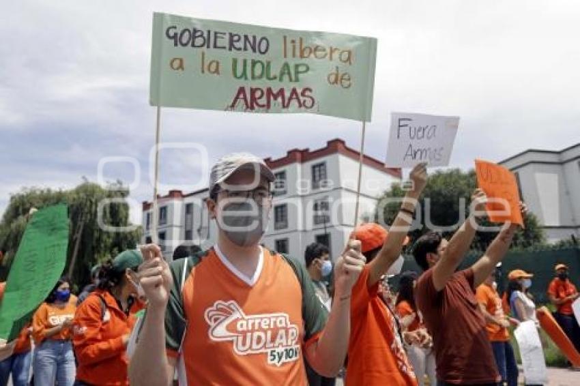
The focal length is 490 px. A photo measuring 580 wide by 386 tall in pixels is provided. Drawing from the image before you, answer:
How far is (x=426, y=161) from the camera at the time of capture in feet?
11.6

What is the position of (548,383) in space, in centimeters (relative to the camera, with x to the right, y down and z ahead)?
(393, 289, 745)

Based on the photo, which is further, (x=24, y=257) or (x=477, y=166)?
(x=477, y=166)

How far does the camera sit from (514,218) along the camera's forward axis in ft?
12.9

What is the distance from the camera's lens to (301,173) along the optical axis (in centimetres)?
3969

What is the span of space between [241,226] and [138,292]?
2.42 m

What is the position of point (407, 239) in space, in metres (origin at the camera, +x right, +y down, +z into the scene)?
(0.77, 0.31, 3.22)

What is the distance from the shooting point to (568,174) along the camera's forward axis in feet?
128

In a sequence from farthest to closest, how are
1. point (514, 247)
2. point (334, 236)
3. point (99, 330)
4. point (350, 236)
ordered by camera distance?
point (334, 236), point (514, 247), point (99, 330), point (350, 236)

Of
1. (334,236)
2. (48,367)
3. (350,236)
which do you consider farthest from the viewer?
(334,236)

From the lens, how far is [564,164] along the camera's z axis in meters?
39.3

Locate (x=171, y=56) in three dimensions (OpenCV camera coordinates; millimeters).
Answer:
(-627, -721, 2600)

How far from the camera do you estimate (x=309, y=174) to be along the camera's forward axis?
39125mm

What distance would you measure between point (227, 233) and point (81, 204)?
2643 centimetres

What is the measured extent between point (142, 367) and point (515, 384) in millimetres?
5865

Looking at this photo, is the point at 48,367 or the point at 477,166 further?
the point at 48,367

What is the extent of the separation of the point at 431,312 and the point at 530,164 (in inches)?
1547

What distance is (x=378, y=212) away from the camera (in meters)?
32.1

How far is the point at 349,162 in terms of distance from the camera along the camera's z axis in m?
38.5

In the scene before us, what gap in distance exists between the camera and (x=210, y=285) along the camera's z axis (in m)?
1.88

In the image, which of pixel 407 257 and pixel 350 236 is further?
pixel 407 257

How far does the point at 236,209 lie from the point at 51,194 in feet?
93.3

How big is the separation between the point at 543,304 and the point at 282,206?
82.8ft
